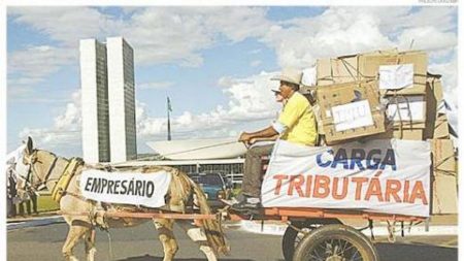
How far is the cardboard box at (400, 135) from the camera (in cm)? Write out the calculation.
Edge pixels: (371, 136), (423, 136)
Physical span ≈ 36.6 cm
Span in pixels = 423 - 371 = 52 px
Focal length ≈ 810 px
Depth = focal length * physical span / span in pixels = 810 * 36.6 / 52 = 570.1 cm
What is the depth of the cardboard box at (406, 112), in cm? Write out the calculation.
Edge pixels: (385, 110), (426, 110)
Physical span ≈ 28.5 cm
Span in pixels = 426 - 385 = 41 px
Depth = focal length * physical span / span in pixels = 810 * 28.5 / 41 = 563.0 cm
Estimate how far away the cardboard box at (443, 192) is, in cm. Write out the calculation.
Edge pixels: (444, 172), (444, 214)
Physical span ≈ 29.6 cm
Span in pixels = 214 - 172 = 42 px
Depth = focal length * physical span / span in pixels = 810 * 29.6 / 42 = 570.9 cm
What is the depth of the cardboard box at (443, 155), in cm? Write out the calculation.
Edge pixels: (443, 139), (443, 170)
Physical span ≈ 22.6 cm
Span in pixels = 170 - 139 = 31 px
Depth = focal length * physical span / span in pixels = 810 * 22.6 / 31 = 590.5 cm
